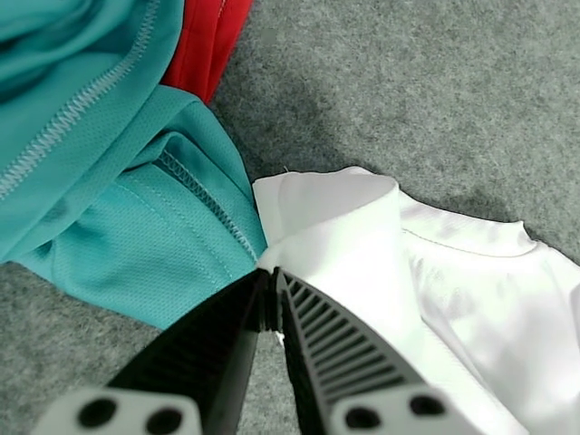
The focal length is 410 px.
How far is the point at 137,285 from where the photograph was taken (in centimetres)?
14.8

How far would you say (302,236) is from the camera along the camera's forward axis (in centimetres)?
15.2

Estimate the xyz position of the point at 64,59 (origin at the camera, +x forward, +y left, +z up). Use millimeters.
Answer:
(130, 69, 49)

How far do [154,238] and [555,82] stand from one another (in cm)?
23.8

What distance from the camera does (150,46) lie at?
148mm

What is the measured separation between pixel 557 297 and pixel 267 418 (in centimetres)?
16.3

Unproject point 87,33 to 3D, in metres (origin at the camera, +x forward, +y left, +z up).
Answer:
(0.130, 0.062, 0.057)

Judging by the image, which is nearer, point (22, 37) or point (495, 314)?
point (22, 37)

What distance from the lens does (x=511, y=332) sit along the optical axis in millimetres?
211

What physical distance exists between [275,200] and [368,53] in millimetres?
93

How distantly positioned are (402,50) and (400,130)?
0.040 m

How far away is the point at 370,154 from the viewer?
20.1 cm

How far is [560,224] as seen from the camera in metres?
0.238

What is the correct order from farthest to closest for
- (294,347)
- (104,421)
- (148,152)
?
(148,152)
(294,347)
(104,421)

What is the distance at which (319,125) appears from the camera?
7.60 inches

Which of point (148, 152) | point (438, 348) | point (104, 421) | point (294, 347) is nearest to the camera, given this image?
point (104, 421)

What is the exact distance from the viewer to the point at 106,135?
13.3 cm

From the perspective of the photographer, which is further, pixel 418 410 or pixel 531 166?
pixel 531 166

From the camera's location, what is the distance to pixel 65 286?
14.6 centimetres

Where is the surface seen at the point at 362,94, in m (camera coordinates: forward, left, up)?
(0.200, -0.039, 0.058)

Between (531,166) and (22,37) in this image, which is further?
(531,166)

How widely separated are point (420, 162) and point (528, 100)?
8.0 centimetres

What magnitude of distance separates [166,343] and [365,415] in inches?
1.81
